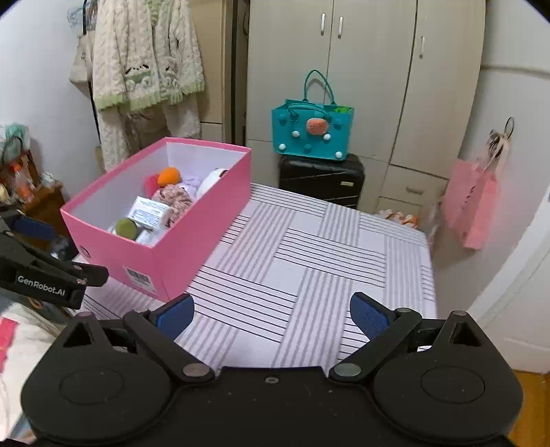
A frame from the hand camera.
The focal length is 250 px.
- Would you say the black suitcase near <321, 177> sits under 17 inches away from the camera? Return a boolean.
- false
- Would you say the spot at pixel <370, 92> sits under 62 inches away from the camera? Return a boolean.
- true
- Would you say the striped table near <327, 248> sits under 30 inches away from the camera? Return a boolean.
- true
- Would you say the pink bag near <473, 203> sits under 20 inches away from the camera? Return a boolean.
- false
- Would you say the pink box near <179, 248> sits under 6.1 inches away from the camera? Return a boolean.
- false
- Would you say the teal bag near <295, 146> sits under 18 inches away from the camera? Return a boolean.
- false
